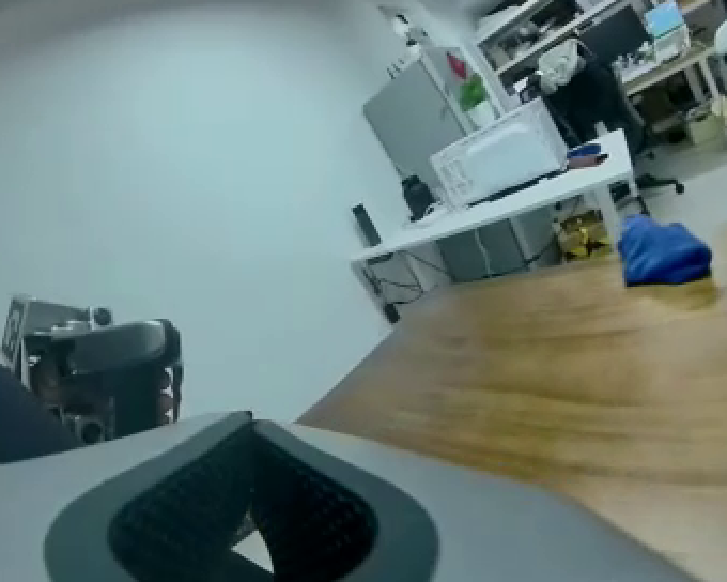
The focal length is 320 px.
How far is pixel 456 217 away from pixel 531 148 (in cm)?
39.1

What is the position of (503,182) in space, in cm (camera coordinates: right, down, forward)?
(55.1, -39.6, 123.4)

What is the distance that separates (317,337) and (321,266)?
0.344 metres

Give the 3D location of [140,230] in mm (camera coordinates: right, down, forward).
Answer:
(-849, -231, 1030)

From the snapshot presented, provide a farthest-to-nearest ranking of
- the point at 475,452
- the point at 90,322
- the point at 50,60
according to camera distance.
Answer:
the point at 50,60
the point at 475,452
the point at 90,322

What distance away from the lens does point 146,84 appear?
1058mm

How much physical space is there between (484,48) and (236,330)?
4.060 meters

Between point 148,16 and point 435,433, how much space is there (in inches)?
80.74

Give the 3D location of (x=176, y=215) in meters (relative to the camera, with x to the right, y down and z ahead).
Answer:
(-0.744, -0.307, 1.132)

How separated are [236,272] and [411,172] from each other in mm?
1273

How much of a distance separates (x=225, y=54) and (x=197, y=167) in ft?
2.396

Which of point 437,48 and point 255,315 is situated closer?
point 255,315

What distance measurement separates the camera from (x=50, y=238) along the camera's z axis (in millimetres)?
798

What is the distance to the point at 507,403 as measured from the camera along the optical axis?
425mm

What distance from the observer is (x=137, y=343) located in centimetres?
17.7

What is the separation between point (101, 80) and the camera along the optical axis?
92.1 cm

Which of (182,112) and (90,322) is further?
(182,112)

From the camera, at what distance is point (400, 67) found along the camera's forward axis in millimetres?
2030

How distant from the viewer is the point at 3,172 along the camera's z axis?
2.179 feet

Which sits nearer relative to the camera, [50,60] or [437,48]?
[50,60]

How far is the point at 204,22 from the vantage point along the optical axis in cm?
126.6

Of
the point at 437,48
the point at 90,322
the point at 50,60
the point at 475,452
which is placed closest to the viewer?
the point at 90,322

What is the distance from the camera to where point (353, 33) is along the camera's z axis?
2.014 meters
